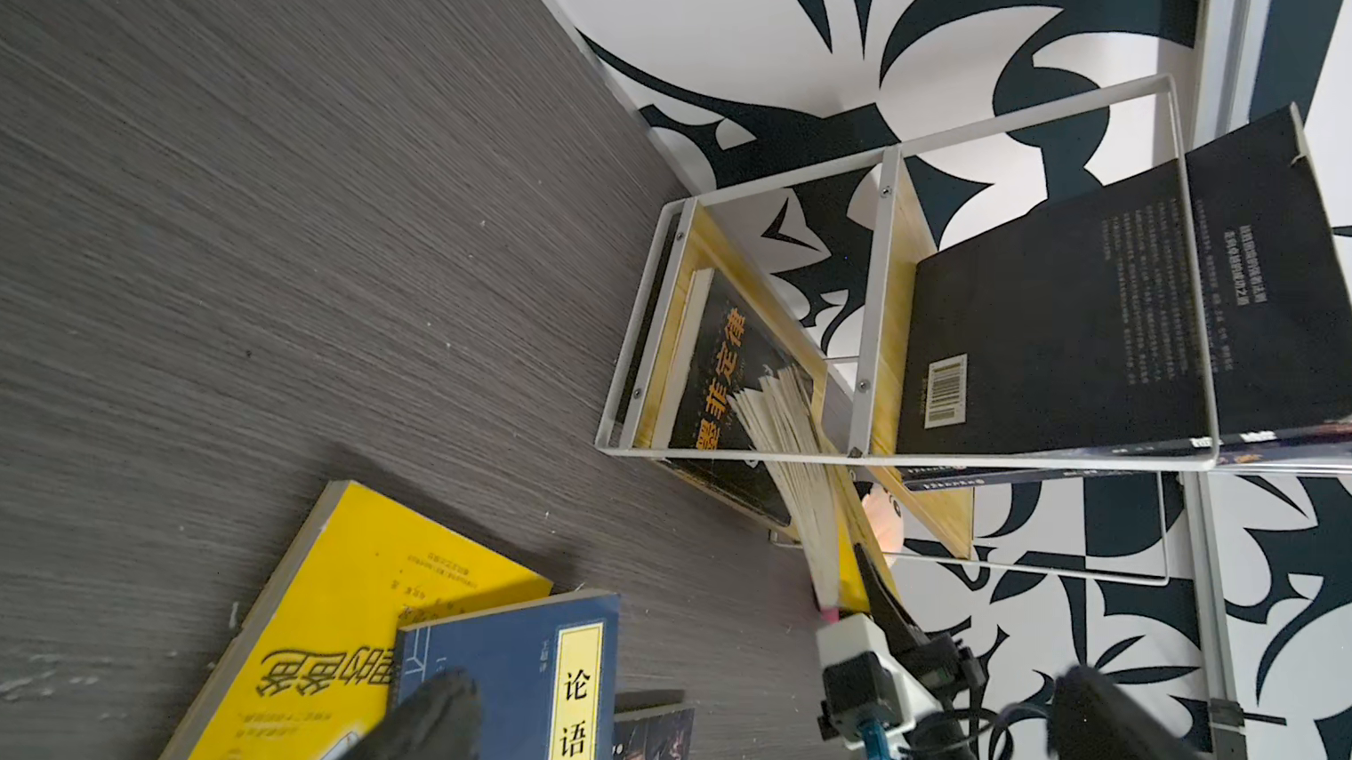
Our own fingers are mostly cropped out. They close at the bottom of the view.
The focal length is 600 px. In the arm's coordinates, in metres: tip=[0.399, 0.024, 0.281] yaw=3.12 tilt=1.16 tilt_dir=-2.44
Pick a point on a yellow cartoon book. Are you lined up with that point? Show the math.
Yellow cartoon book: pixel (374, 571)
Where the gripper would land if lowered straight down: (139, 583)
Offset right in the picture ~ 0.075 m
Offset up in the picture ~ -0.002 m
Picture right, in the arm's axes = (cos(yaw), sin(yaw)) = (cos(3.12), sin(3.12)) = (-1.000, 0.022)
Picture up, in the arm's axes = (-sin(yaw), cos(yaw)) = (-0.022, -1.000)
Move = offset right * picture right + offset up * picture up = 0.075 * (-1.000, 0.022) + (-0.002) * (-0.022, -1.000) = (-0.075, 0.004) m
New position = tip + move = (0.399, 0.024) + (-0.075, 0.004) = (0.324, 0.028) m
Length of the move = sqrt((-0.075)**2 + 0.004**2) = 0.075 m
Lined up (within 0.02 m)? 0.075 >= 0.02, so no
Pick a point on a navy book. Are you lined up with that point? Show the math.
Navy book: pixel (535, 652)
Where the gripper would land if lowered straight down: (139, 583)
Offset right in the picture ~ 0.163 m
Offset up in the picture ~ -0.053 m
Picture right, in the arm's axes = (cos(yaw), sin(yaw)) = (cos(3.12), sin(3.12)) = (-1.000, 0.022)
Picture up, in the arm's axes = (-sin(yaw), cos(yaw)) = (-0.022, -1.000)
Move = offset right * picture right + offset up * picture up = 0.163 * (-1.000, 0.022) + (-0.053) * (-0.022, -1.000) = (-0.162, 0.057) m
New position = tip + move = (0.399, 0.024) + (-0.162, 0.057) = (0.237, 0.081) m
Length of the move = sqrt((-0.162)**2 + 0.057**2) = 0.172 m
Lined up (within 0.02 m)? 0.172 >= 0.02, so no
